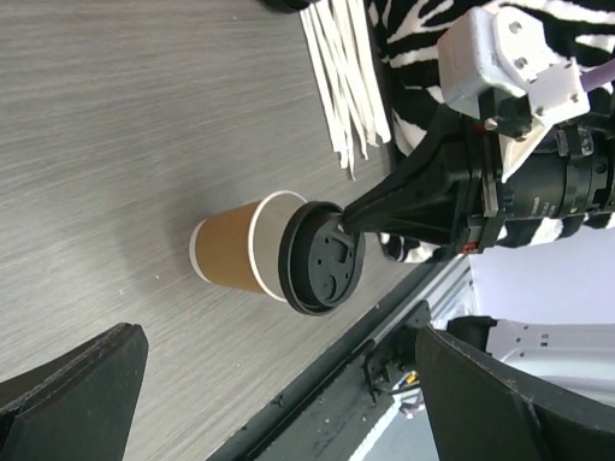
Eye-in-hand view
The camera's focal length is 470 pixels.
In which lateral direction, left or right, does the lid at (319,256) sit relative to the gripper?
Answer: Right.
